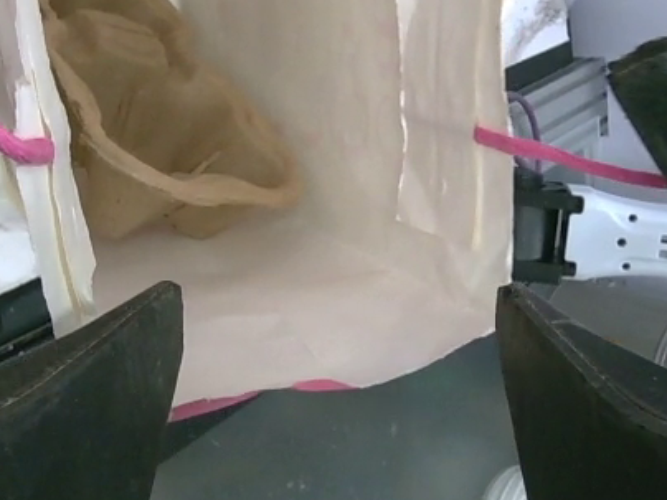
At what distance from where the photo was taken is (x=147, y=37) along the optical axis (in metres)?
0.322

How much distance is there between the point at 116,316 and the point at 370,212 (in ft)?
0.501

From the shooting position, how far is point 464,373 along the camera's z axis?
0.666 meters

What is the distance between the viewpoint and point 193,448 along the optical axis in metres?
0.475

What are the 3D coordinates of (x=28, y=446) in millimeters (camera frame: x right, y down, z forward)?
(-39, 25, 85)

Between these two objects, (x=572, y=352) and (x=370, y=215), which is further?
(x=370, y=215)

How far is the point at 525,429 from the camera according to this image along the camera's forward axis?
0.405 feet

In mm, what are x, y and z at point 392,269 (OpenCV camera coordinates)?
(23, 7, 249)

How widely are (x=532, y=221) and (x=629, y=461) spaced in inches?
15.29

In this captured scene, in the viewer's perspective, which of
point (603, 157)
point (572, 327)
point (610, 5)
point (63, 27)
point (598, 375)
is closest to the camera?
point (598, 375)

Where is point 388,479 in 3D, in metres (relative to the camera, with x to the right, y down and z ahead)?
(0.053, 0.219, 0.627)

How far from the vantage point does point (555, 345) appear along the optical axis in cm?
10.3

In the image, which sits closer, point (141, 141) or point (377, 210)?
point (377, 210)

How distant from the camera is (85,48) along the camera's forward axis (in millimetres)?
294

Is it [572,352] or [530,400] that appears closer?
[572,352]

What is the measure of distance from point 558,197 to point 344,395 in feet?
0.820

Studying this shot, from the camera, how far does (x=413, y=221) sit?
24.1cm

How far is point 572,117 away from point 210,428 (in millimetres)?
496

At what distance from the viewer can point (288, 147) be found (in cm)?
30.5

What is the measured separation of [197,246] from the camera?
29.1cm

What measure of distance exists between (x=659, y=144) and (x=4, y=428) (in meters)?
0.131

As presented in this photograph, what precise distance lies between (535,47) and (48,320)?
0.504 m

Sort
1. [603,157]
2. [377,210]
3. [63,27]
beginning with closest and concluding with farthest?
[377,210] → [63,27] → [603,157]
